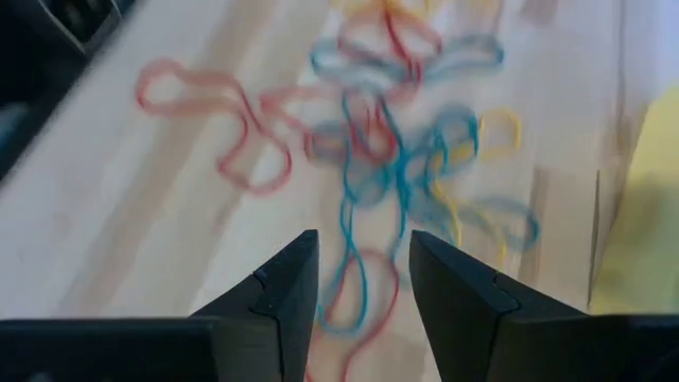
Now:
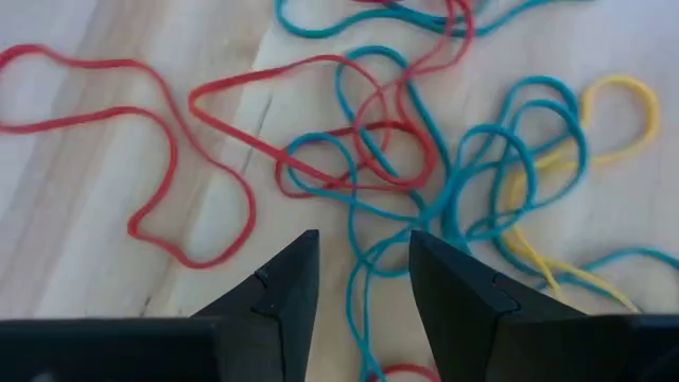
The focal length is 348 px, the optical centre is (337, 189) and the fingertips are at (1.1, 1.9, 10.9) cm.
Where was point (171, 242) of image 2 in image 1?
[240, 177]
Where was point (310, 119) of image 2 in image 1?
[326, 118]
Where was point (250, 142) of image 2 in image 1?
[291, 127]
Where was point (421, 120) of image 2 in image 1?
[388, 124]
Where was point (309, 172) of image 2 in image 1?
[323, 144]
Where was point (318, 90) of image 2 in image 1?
[332, 103]
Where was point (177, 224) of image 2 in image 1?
[245, 168]
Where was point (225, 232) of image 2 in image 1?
[272, 175]
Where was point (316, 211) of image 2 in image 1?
[326, 166]
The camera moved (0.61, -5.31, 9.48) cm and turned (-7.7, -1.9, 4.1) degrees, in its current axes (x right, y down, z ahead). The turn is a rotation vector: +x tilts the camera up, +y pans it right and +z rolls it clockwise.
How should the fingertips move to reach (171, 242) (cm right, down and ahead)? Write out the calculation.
Match in image 1: (240, 177)
Lens distortion: small
With the camera's turn undone = (240, 177) rotated by (7.7, 1.9, -4.1) degrees = (249, 137)
Shift in y = 137 − 242 = -105 px
Pixels from centre = 137 − 189 = -52 px
Depth = (focal length × move down − pixels from centre × move ahead) / shift = (348 × (-5.31) − (-52) × 9.48) / (-105) = (-1847.88 − (-492.96)) / (-105) = -1354.92 / (-105) = 12.9 cm
Right of the camera = (x − centre x) × depth / focal length = (171 − 337) × 12.9 / 348 = -6.2 cm
Down from the camera = (y − centre y) × depth / focal length = (242 − 189) × 12.9 / 348 = 2.0 cm
From the fingertips = (right, down, depth) − fingertips = (-6.2, 2.0, 12.9) − (1.1, 1.9, 10.9) = (-7.3, 0.1, 2.0) cm
Between the fingers? no
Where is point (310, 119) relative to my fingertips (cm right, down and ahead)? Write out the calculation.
Match in image 1: (326, 118)
Lens distortion: small
With the camera's turn undone = (326, 118) rotated by (7.7, 1.9, -4.1) degrees = (330, 68)
Shift in y = 68 − 119 = -51 px
Pixels from centre = 68 − 189 = -121 px
Depth = (focal length × move down − pixels from centre × move ahead) / shift = (348 × (-5.31) − (-121) × 9.48) / (-51) = (-1847.88 − (-1147.08)) / (-51) = -700.8 / (-51) = 13.7 cm
Right of the camera = (x − centre x) × depth / focal length = (310 − 337) × 13.7 / 348 = -1.1 cm
Down from the camera = (y − centre y) × depth / focal length = (119 − 189) × 13.7 / 348 = -2.8 cm
From the fingertips = (right, down, depth) − fingertips = (-1.1, -2.8, 13.7) − (1.1, 1.9, 10.9) = (-2.2, -4.7, 2.8) cm
Between the fingers? no
